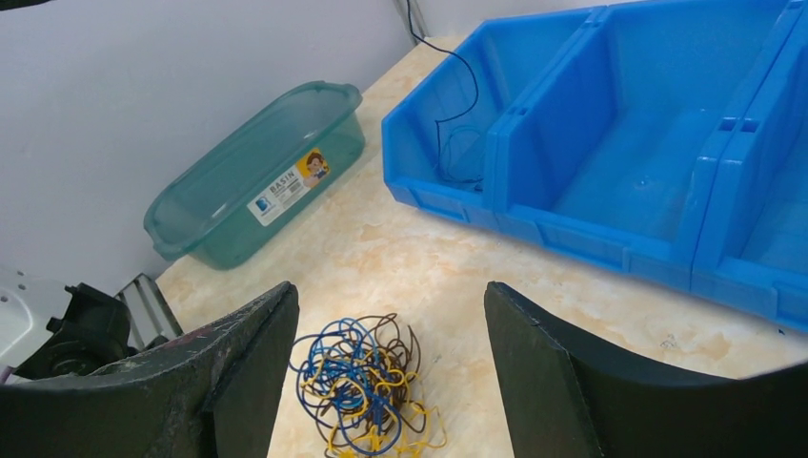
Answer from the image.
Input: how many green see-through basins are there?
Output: just one
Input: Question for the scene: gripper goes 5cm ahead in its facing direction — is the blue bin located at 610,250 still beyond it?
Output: yep
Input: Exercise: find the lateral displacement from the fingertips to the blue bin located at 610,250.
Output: Around 15.4cm to the right.
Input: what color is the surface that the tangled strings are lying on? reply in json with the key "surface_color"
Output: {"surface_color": "beige"}
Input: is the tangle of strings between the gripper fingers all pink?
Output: no, the strings are a mix of blue, yellow and dark brown.
